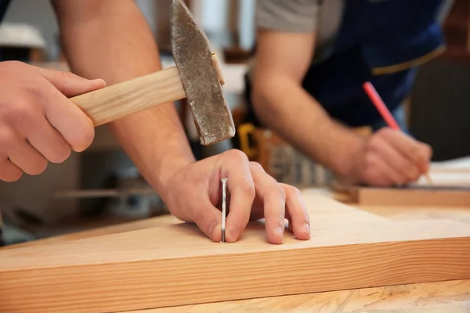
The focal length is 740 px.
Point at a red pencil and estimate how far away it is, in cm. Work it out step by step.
Pixel: (385, 112)
Endpoints: (365, 82), (432, 184)
Apparent size = sqrt((432 - 365)^2 + (184 - 82)^2) = 122 px
Actual size: about 17.8 cm
Depth = focal length * actual size / apparent size = 740 * 17.8 / 122 = 108.0 cm
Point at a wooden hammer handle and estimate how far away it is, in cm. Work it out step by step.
Pixel: (131, 96)
Endpoints: (82, 109), (180, 82)
Apparent size = sqrt((180 - 82)^2 + (109 - 82)^2) = 102 px
Actual size: about 9.0 cm
Depth = focal length * actual size / apparent size = 740 * 9.0 / 102 = 65.3 cm
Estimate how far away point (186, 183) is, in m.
0.721
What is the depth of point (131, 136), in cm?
79.7
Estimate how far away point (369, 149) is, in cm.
101.9
